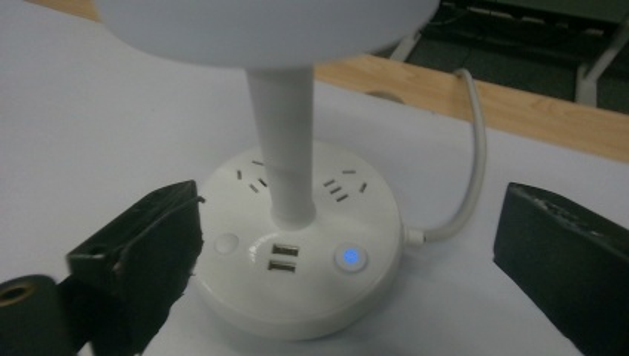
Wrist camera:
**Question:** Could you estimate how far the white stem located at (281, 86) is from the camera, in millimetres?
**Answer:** 105 millimetres

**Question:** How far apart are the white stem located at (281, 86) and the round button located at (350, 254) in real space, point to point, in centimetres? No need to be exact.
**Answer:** 9 centimetres

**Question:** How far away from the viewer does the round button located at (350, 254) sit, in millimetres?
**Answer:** 159 millimetres

